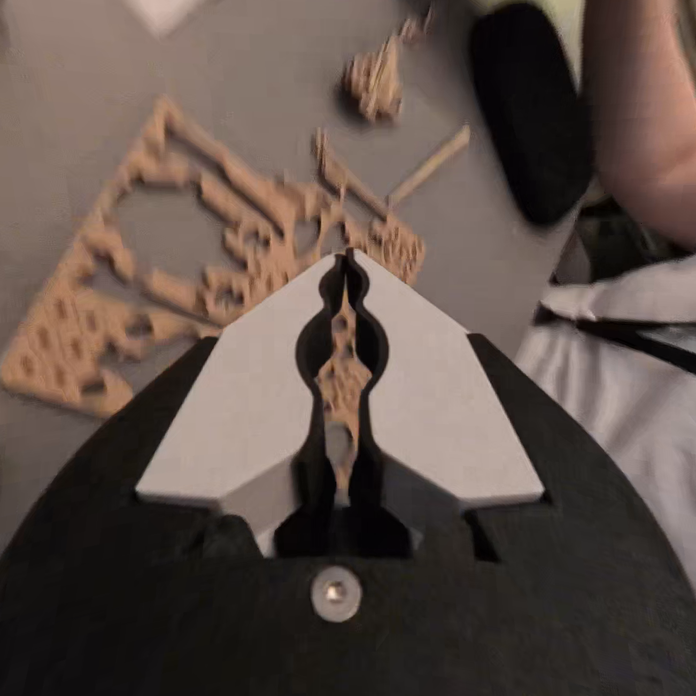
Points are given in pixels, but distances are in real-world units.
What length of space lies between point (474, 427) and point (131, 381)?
6.68 inches

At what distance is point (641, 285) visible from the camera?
39.8 cm

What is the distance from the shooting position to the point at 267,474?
71 mm

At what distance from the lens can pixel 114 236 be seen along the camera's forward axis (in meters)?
0.182

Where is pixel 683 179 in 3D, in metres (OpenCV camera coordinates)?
(0.332, -0.167, 0.407)

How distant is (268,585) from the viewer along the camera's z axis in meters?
0.055

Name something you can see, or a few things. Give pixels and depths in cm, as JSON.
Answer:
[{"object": "cut-out wooden sheet", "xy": [169, 253], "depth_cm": 19.9}]

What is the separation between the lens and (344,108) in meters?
0.248

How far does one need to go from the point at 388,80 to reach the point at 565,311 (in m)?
0.291

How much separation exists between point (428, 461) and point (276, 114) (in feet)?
0.711

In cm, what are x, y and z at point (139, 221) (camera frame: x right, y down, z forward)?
(-9.5, -5.8, 19.0)

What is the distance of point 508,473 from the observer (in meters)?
0.070

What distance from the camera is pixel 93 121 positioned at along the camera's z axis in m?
0.174

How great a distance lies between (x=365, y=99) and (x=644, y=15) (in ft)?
0.924

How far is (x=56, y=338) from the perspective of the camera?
177mm
